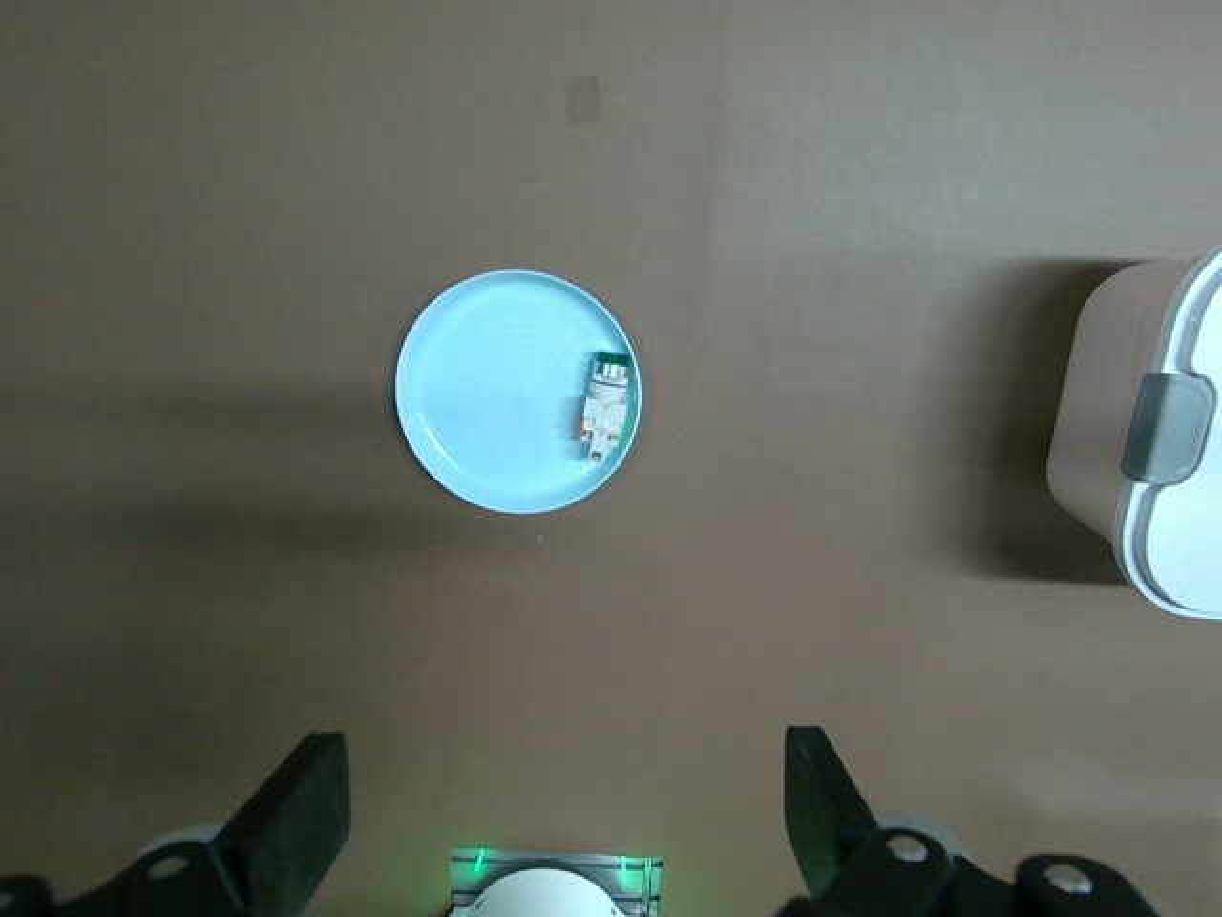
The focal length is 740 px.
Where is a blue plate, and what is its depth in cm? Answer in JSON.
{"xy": [499, 354], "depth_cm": 56.3}
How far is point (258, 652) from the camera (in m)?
0.63
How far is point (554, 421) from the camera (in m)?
0.58
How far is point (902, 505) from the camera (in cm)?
59.5
